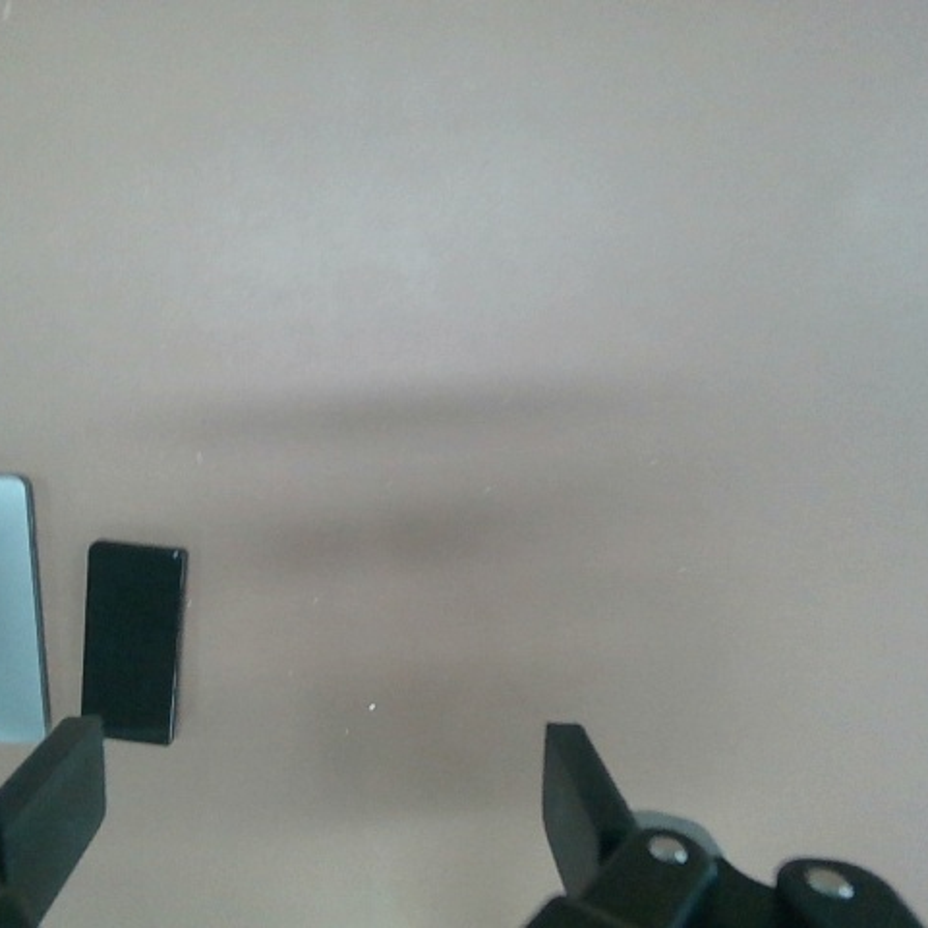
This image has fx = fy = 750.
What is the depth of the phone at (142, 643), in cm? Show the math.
Physical size ≈ 7.5 cm
Edge pixels: (83, 640), (181, 646)
Size in the image = √((181 - 83)² + (646 - 640)²) = 98 px
Depth = focal length × physical size / size in the image = 750 × 7.5 / 98 = 57.4 cm
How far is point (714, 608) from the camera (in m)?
0.567
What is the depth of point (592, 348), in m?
0.529
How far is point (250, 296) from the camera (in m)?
0.523
